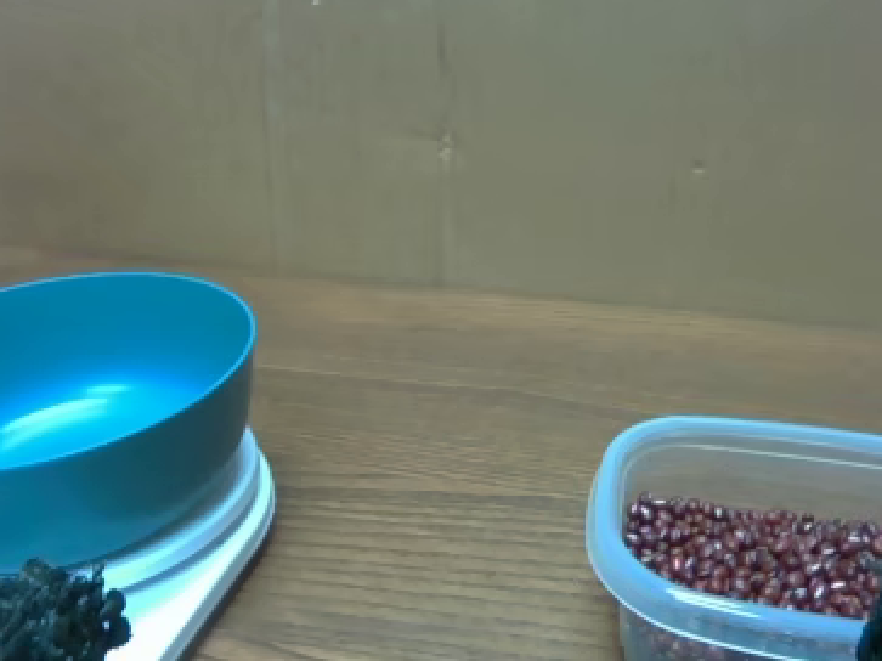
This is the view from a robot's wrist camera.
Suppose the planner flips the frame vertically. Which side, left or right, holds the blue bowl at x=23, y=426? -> left
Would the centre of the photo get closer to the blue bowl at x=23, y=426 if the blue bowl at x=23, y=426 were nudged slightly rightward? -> yes
